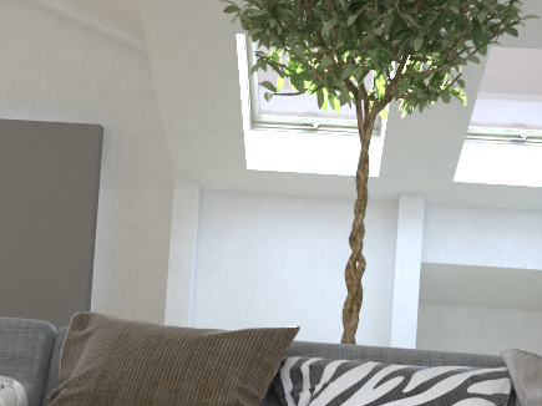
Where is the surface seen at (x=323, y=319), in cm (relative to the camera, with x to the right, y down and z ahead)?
(43, 97, 915)

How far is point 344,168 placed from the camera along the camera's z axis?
8.86 m

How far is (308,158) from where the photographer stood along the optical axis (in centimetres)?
888

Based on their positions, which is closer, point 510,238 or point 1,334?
point 1,334

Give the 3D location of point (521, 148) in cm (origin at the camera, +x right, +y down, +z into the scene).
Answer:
(197, -42, 881)

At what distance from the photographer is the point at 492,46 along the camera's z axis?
7.15 meters

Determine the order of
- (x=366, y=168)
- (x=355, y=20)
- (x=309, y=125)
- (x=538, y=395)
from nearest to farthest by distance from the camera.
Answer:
(x=538, y=395) → (x=355, y=20) → (x=366, y=168) → (x=309, y=125)

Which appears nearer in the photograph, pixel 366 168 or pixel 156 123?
pixel 366 168

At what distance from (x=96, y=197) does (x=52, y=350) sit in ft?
24.2

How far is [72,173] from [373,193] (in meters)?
2.74

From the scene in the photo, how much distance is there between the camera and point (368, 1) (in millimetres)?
2973

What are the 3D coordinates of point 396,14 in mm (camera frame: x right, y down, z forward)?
(321, -482, 2866)

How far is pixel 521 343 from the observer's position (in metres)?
9.89

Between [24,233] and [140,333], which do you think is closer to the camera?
[140,333]

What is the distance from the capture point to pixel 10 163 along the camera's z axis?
993 centimetres

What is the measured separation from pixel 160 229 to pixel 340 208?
1.85 m

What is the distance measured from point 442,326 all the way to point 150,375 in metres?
7.80

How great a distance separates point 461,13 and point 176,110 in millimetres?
5307

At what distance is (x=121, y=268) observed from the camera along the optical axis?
1012 centimetres

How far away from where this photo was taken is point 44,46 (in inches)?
407

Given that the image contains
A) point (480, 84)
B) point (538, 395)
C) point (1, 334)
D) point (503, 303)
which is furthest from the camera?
point (503, 303)

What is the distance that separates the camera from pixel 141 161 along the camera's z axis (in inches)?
401

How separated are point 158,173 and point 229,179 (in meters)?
1.30
